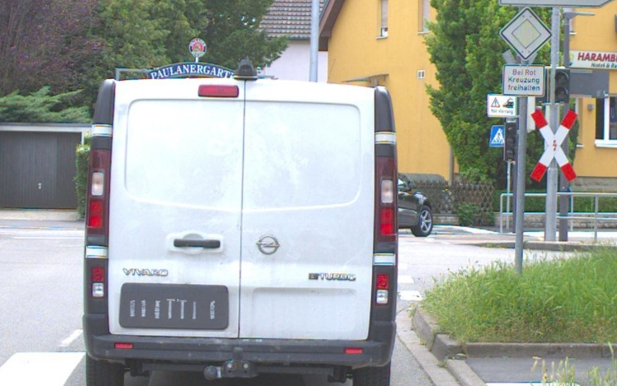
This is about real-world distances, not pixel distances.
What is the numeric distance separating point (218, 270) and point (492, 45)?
168 feet

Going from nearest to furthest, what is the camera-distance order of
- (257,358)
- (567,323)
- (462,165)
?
(257,358), (567,323), (462,165)

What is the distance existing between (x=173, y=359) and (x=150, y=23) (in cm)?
5812

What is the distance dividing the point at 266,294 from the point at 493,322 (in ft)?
14.3

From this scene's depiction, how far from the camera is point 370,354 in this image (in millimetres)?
12244

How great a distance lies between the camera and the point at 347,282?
487 inches

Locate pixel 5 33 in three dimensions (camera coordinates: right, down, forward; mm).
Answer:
(-9006, -4725, 65421)

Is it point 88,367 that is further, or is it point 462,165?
point 462,165

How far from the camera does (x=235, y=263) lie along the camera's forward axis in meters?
12.3

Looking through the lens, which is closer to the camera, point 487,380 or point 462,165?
point 487,380

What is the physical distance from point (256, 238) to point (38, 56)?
5299 centimetres

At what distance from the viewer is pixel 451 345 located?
1696 centimetres

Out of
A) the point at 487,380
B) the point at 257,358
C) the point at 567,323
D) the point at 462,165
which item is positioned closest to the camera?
the point at 257,358

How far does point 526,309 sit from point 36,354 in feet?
11.9

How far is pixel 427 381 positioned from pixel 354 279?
105 inches

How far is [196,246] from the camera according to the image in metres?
12.3

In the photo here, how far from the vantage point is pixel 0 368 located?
14986 mm

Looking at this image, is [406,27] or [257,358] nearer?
[257,358]

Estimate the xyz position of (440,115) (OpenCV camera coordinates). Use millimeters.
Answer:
(4022, -2352, 67368)

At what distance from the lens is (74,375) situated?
1442cm

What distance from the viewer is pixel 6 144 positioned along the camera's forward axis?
61605mm

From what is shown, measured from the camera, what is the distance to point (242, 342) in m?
12.3

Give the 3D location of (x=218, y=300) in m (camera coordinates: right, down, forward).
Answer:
(-0.50, 0.60, 12.26)
